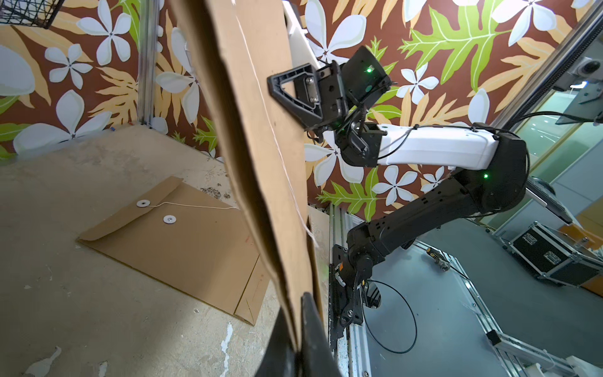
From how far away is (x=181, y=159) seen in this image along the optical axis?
25.43 inches

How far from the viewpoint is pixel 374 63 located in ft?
0.978

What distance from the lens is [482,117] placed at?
23.61 inches

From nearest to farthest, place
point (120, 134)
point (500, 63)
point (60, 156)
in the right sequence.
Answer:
point (60, 156) → point (500, 63) → point (120, 134)

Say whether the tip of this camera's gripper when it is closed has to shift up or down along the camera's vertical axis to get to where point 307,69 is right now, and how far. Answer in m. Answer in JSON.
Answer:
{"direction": "up", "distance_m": 0.173}

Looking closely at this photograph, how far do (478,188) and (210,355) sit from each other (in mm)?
503

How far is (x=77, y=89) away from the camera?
520 millimetres

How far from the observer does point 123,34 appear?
0.573 meters

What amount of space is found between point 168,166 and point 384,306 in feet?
2.228

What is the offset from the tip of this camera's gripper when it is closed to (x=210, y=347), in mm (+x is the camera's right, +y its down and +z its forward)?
(-139, 186, 234)

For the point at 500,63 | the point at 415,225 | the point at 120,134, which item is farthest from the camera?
the point at 120,134

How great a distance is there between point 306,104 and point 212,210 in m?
0.400

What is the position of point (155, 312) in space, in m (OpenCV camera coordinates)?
(-0.227, 0.188, 0.334)

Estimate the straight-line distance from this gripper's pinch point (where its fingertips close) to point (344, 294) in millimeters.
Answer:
459

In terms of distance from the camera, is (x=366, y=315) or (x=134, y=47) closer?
(x=366, y=315)

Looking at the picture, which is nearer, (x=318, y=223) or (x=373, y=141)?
(x=373, y=141)

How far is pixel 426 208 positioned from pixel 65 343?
1.915ft

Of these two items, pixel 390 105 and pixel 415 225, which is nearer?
pixel 415 225

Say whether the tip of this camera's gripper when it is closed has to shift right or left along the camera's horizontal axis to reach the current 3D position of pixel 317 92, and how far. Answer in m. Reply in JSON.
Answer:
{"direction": "right", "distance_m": 0.022}

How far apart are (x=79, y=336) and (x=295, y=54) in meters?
0.446

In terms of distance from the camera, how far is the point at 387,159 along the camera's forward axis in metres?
0.352

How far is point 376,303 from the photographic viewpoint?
1.730 feet

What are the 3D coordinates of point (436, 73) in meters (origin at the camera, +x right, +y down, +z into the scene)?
(0.369, -0.281, 0.568)

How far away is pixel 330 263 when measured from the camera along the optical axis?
0.571 meters

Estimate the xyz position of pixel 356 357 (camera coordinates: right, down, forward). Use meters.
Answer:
(0.111, 0.313, 0.410)

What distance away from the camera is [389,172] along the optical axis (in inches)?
28.04

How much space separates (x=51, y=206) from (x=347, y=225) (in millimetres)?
724
